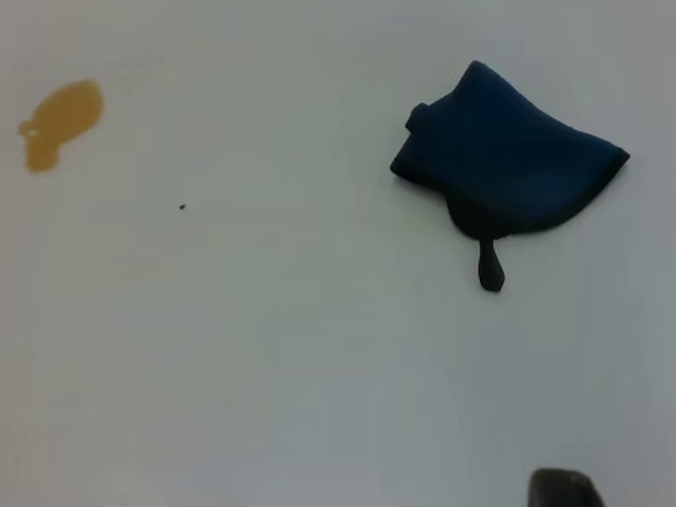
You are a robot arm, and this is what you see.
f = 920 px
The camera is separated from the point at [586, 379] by 509 mm.
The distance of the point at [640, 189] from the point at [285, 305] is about 235 mm.
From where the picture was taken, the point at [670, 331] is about 521 mm away.
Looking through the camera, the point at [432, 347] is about 529 mm away.
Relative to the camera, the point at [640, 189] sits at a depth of 577 mm.
